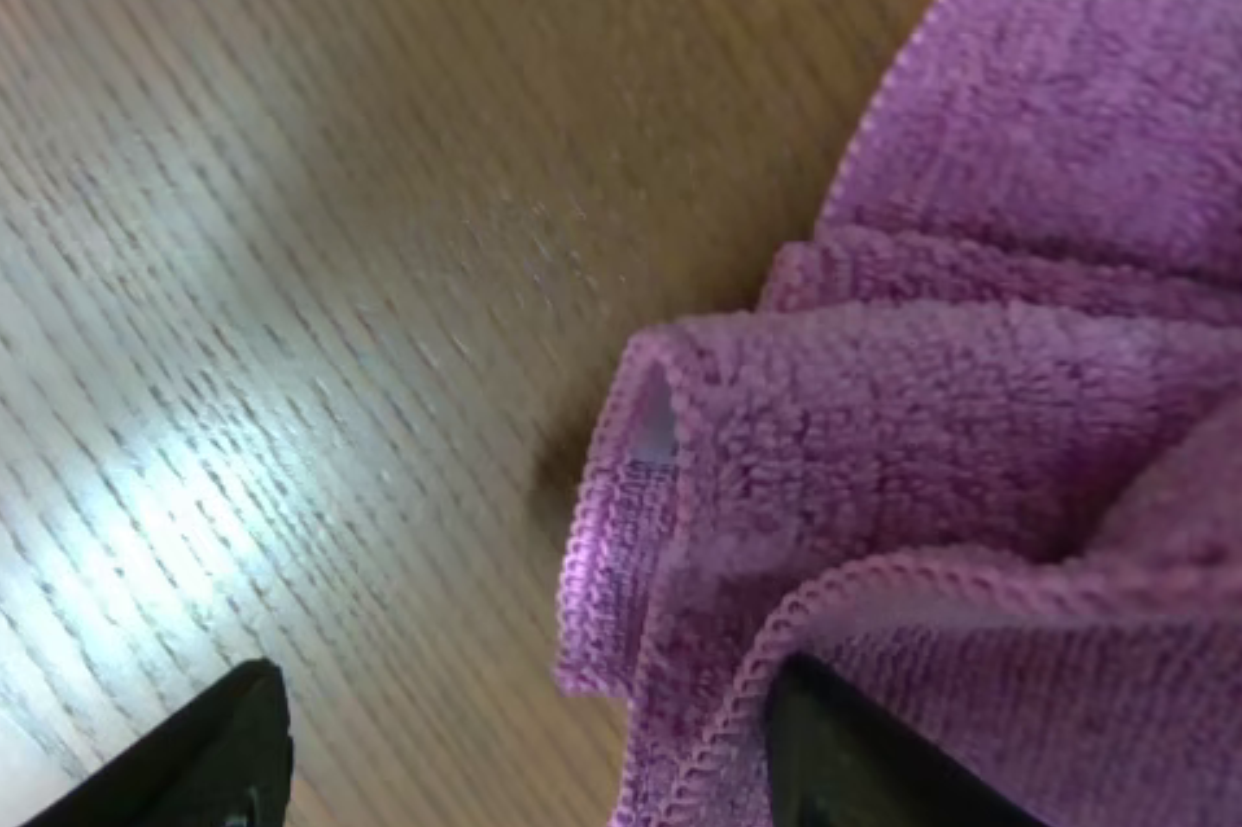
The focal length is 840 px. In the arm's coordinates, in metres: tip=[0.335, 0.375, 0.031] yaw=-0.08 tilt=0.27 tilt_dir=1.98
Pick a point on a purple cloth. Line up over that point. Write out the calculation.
Purple cloth: at (971, 473)
Going straight down, the gripper lands at: (548, 584)
Error right in the image: about 0.048 m
Error up in the image: about 0.030 m
Image right, in the arm's axes = (cos(yaw), sin(yaw)) = (cos(-0.08), sin(-0.08)) = (0.997, -0.080)
Image up, in the arm's axes = (-sin(yaw), cos(yaw)) = (0.080, 0.997)
Move = error right * image right + error up * image up = 0.048 * (0.997, -0.080) + 0.030 * (0.080, 0.997) = (0.050, 0.026) m
Goal = tip + move = (0.335, 0.375) + (0.050, 0.026) = (0.385, 0.401) m
Length of the move = sqrt(0.050^2 + 0.026^2) = 0.056 m
Lined up to begin with (within 0.02 m)? 0.056 >= 0.02, so no
